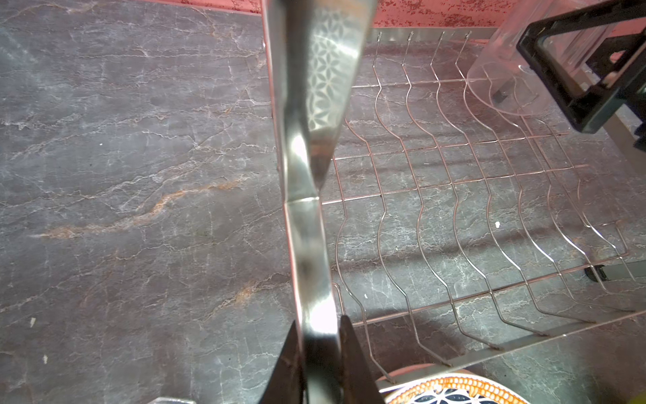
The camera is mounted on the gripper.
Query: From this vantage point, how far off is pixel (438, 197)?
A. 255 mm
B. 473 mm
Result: A.
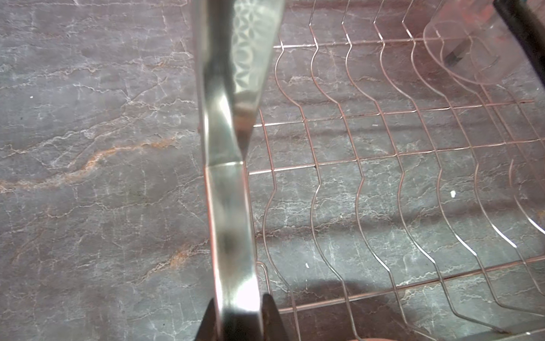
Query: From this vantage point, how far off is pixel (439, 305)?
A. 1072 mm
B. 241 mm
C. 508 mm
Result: B.
